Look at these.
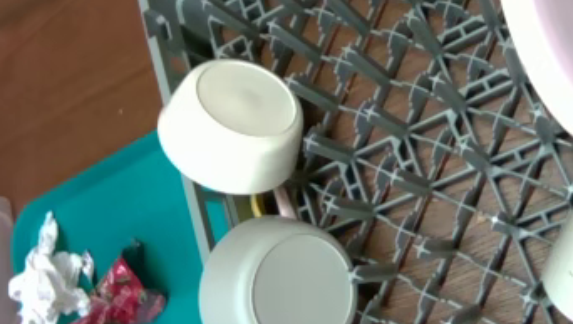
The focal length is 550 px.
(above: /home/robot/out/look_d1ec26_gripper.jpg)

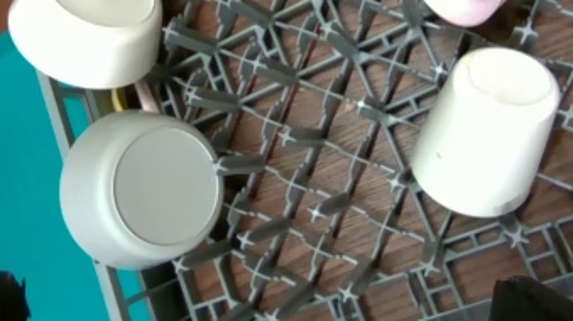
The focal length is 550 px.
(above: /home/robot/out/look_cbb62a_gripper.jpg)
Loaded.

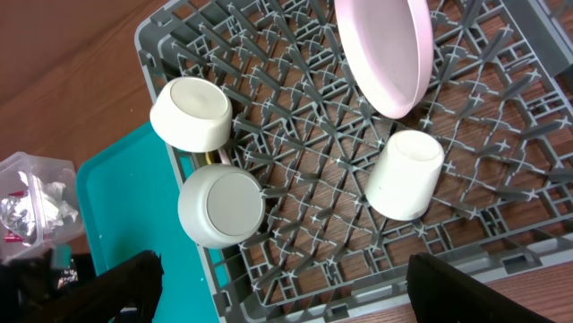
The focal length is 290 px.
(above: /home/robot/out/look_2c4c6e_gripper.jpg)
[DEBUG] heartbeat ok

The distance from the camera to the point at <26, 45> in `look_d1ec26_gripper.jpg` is 0.750 meters.
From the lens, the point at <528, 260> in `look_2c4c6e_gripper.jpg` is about 0.268 meters away.
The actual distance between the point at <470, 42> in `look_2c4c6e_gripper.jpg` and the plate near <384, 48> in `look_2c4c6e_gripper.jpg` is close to 0.132 meters.
